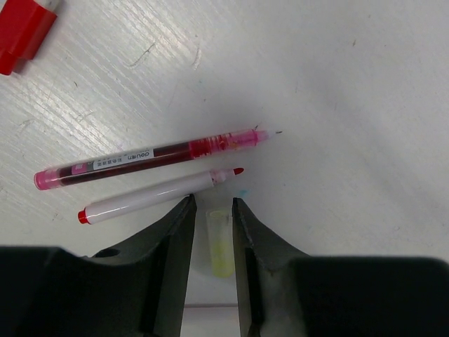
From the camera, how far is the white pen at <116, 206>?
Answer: The distance between the lens and the white pen at <116, 206> is 0.147 meters.
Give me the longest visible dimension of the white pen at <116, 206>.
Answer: The maximum extent of the white pen at <116, 206> is roughly 0.091 meters.
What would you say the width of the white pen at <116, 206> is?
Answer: Width-wise, the white pen at <116, 206> comes in at 0.010 meters.
